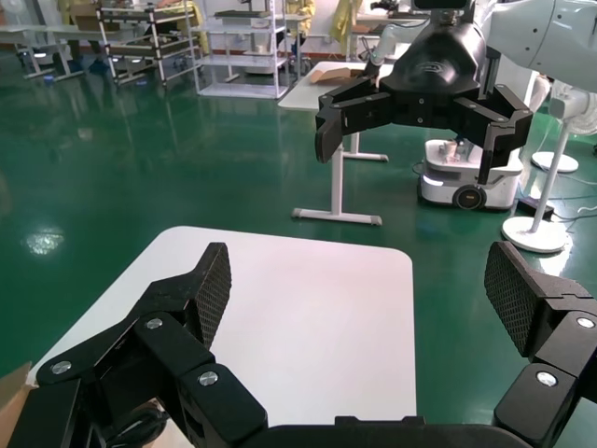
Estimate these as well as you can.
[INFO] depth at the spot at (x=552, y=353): 3.4 inches
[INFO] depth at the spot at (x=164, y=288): 5.0 inches
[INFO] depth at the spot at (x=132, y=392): 4.2 inches
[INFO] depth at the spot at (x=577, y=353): 3.4 inches
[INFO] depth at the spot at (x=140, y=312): 4.6 inches
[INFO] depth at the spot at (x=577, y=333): 3.7 inches
